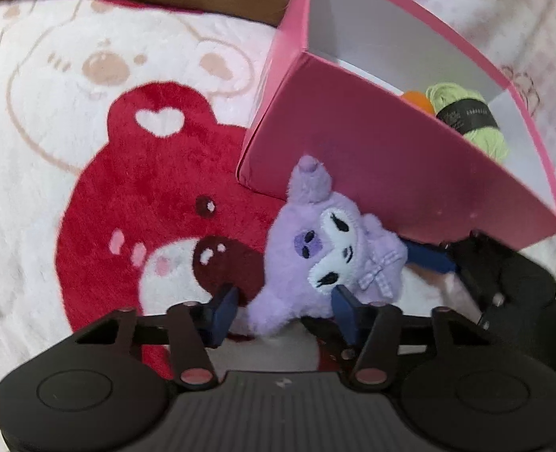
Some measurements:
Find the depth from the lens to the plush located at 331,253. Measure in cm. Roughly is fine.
16 cm
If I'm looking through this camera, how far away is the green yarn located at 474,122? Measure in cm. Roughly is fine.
25 cm
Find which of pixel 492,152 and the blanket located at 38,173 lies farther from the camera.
pixel 492,152
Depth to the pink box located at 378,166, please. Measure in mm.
150 mm
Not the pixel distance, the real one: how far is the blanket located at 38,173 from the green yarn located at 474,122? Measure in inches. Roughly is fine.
15 in
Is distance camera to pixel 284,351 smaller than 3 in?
no
